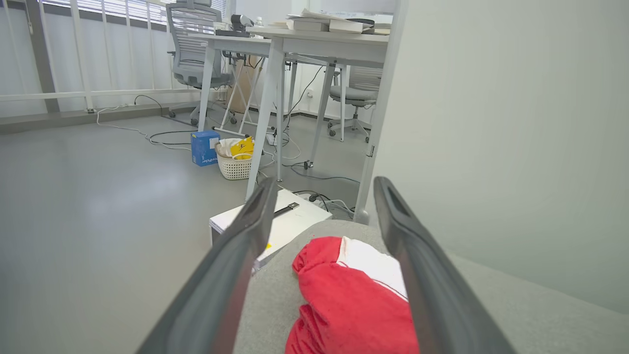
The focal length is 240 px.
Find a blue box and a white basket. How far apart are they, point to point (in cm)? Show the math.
Blue box: at (203, 148), depth ≈ 150.5 cm
White basket: at (233, 163), depth ≈ 136.4 cm
Offset in the image plane ≈ 25.6 cm
Depth offset = 150.5 − 136.4 = 14.1 cm
Distance = √(offset in the image plane² + depth offset²) = √(25.6² + 14.1²) = 29.2 cm
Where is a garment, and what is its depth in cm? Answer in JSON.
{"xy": [351, 300], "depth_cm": 23.4}
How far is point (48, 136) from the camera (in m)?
1.809
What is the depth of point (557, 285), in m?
0.538
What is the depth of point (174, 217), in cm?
106.6
